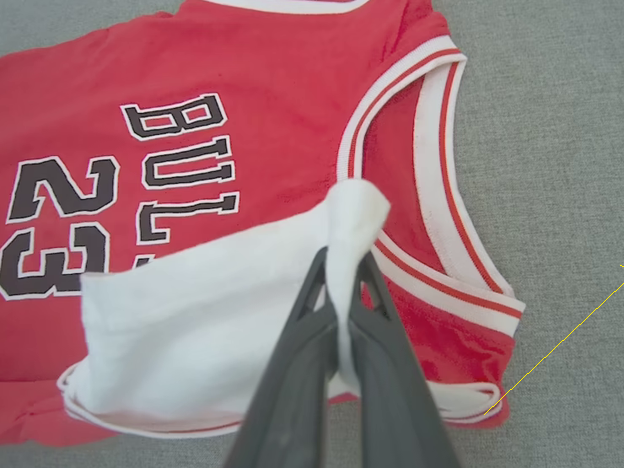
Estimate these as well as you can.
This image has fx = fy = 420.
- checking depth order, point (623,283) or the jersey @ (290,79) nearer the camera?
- Point (623,283)
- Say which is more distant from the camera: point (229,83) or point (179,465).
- Point (229,83)
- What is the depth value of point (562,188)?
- About 0.196 m
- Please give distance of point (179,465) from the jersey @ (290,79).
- About 0.219 m
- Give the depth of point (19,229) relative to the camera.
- About 0.271 m
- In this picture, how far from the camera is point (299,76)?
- About 0.251 m
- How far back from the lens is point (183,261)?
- About 0.150 m
